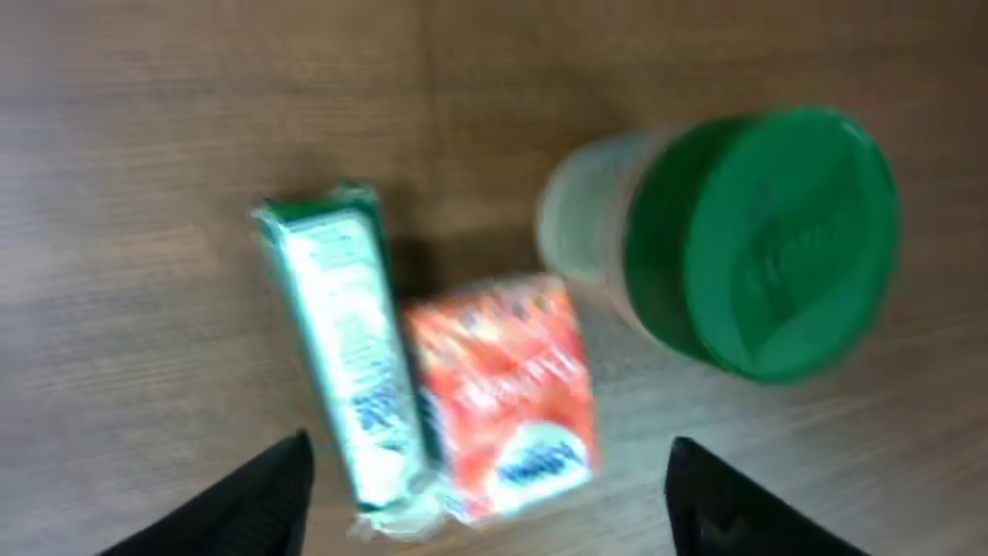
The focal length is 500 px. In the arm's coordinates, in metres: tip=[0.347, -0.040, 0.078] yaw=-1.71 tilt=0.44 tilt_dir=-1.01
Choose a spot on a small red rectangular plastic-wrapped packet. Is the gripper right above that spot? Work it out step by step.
Small red rectangular plastic-wrapped packet: pixel (502, 393)
Spot straight below the gripper: (428, 371)
Gap right in the picture ≈ 0.024 m
Gap up in the picture ≈ -0.010 m
Picture right, in the arm's axes = (cos(yaw), sin(yaw)) = (cos(-1.71), sin(-1.71)) = (-0.139, -0.990)
Picture up, in the arm's axes = (-sin(yaw), cos(yaw)) = (0.990, -0.139)
Move = gap right × picture right + gap up × picture up = 0.024 × (-0.139, -0.990) + (-0.010) × (0.990, -0.139) = (-0.013, -0.022) m
Goal = tip + move = (0.347, -0.040) + (-0.013, -0.022) = (0.334, -0.062) m
Distance to move = √((-0.013)² + (-0.022)²) = 0.026 m
Lined up (within 0.02 m)? 0.026 ≥ 0.02, so no
